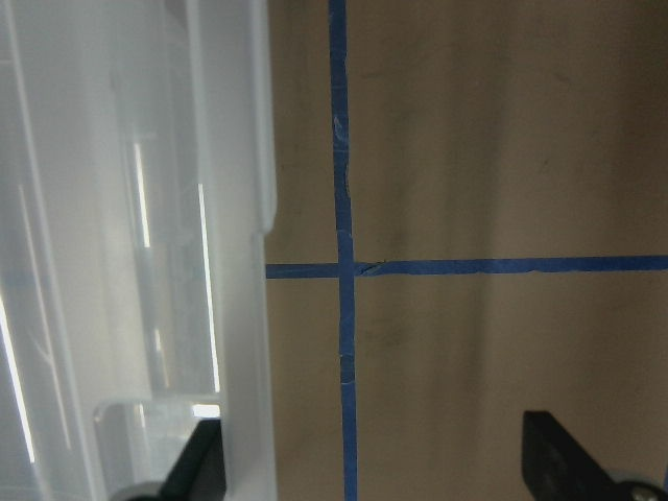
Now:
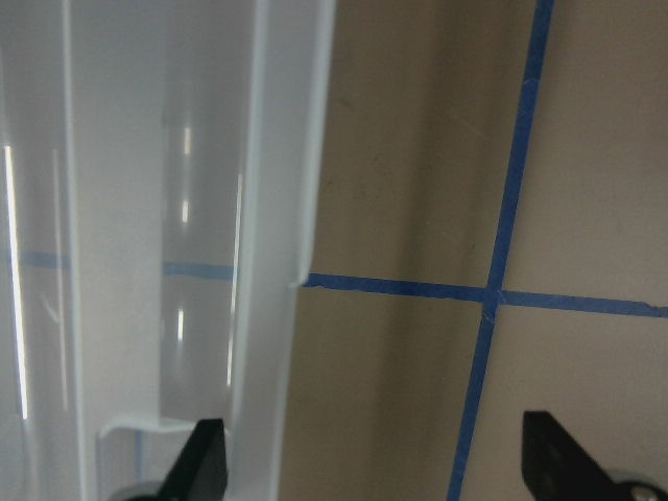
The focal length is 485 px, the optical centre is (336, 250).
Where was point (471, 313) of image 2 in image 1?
out of view
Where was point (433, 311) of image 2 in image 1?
[652, 284]
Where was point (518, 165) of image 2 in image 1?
out of view
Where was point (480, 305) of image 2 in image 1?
out of view
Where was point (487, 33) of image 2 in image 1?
out of view
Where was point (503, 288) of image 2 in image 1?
out of view
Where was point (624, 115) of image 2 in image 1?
out of view
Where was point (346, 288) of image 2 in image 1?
[561, 270]
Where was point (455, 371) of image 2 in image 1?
out of view
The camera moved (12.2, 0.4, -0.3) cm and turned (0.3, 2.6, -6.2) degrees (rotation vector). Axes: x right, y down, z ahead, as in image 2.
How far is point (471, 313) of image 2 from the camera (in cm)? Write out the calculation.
Same point in image 1: out of view, so can't triangulate
Depth by eye ~ 32.6 cm
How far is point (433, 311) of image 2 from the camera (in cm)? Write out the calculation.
Same point in image 1: (652, 284)
Lens distortion: small
Corrected for the turn = (652, 284) rotated by (-0.3, -2.6, 6.2) degrees = (616, 317)
Shift in x = 616 - 433 = 183 px
Pixels from centre = 616 - 336 = 280 px
Depth = (focal length * move right - pixels from centre * move ahead) / shift = (485 * 12.2 - 280 * (-0.3)) / 183 = (5917 - (-84)) / 183 = 6001 / 183 = 32.8 cm
